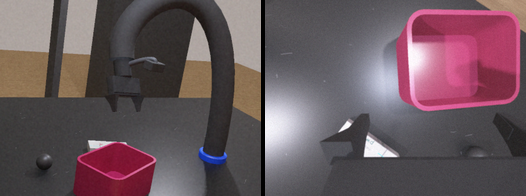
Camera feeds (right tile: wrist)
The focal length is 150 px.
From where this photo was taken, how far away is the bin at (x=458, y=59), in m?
0.308 m.
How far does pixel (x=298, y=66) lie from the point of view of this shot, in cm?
26.4 cm.
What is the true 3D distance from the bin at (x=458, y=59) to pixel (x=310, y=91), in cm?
29.3 cm.
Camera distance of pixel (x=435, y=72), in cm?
30.2 cm.
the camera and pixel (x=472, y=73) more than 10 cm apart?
Yes.
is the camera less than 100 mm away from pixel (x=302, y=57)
No.
